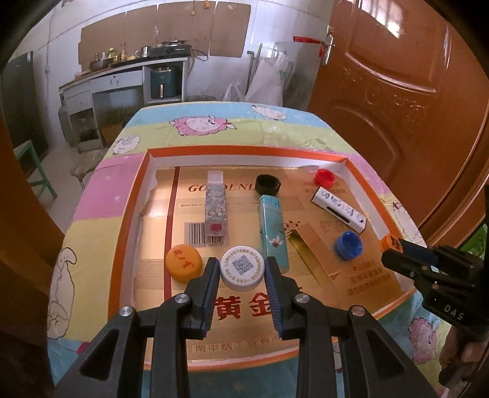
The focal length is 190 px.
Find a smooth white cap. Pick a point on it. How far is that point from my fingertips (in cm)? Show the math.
Where the fingertips would meet: at (242, 263), depth: about 13.1 cm
Smooth white cap: at (241, 264), depth: about 11.7 cm
Forward = object depth - fingertip depth = 11.7 - 13.1 = -1.4 cm
Right of the fingertips: about 0.0 cm
Down from the fingertips: about -0.3 cm
Total distance = sqrt(forward^2 + right^2 + down^2) = sqrt((-1.4)^2 + 0.0^2 + (-0.3)^2) = 1.4 cm
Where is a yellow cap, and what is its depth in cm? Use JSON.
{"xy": [184, 260], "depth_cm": 13.9}
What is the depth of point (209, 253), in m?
0.160
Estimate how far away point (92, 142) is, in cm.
128.3
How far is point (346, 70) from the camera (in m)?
0.550
